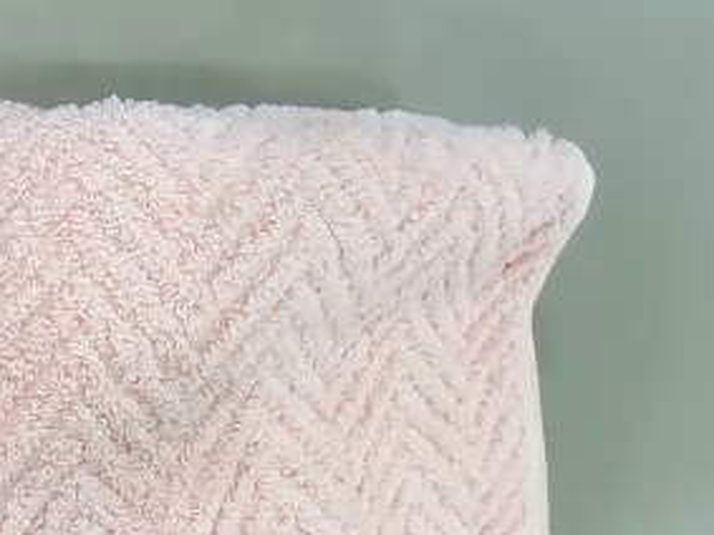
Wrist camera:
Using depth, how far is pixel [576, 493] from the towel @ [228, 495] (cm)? 21.1 cm
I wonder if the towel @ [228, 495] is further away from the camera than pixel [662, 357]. no
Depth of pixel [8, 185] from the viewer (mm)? 188 mm
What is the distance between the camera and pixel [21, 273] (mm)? 188 mm
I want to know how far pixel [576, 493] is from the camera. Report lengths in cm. 37.6 cm
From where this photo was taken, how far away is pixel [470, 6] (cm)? 35.6 cm
